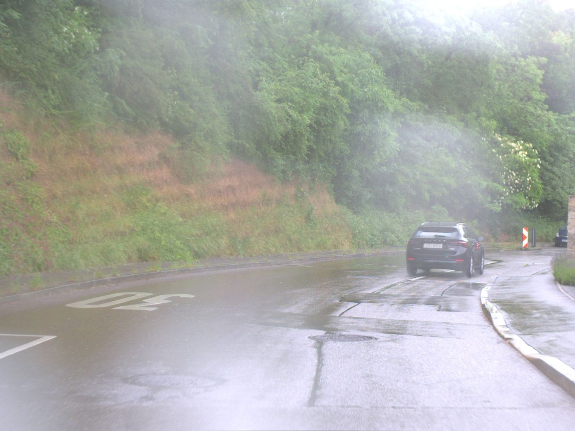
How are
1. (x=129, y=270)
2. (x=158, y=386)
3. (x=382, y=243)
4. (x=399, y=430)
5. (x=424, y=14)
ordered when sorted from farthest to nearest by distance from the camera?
(x=424, y=14) → (x=382, y=243) → (x=129, y=270) → (x=158, y=386) → (x=399, y=430)

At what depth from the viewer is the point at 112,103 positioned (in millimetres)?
31025

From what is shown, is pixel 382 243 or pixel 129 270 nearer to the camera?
pixel 129 270

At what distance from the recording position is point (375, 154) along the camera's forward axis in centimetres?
5304

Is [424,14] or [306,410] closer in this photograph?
[306,410]

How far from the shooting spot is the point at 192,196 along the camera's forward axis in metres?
36.5

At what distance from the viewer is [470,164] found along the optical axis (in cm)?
6418

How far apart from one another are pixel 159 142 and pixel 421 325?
21.4 meters

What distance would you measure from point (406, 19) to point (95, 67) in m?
33.4

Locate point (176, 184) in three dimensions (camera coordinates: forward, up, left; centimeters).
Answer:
(3601, 91, 324)

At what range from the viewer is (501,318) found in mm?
17088

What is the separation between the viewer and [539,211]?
78379mm

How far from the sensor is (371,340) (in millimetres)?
14229

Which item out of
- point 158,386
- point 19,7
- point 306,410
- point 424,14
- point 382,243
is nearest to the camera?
point 306,410

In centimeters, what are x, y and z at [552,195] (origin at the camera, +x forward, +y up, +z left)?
(7492, 121, -1616)

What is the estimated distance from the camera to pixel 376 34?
55.8 metres

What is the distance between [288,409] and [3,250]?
1419 cm

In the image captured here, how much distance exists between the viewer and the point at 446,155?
64356 mm

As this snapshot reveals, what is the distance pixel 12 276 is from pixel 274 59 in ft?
93.8

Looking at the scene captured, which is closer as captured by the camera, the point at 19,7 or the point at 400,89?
the point at 19,7

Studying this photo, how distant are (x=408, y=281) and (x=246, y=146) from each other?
15.3 metres

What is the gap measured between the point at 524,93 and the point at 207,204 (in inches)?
1587

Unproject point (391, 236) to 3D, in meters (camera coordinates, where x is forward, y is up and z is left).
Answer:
(53.88, -0.91, -4.55)
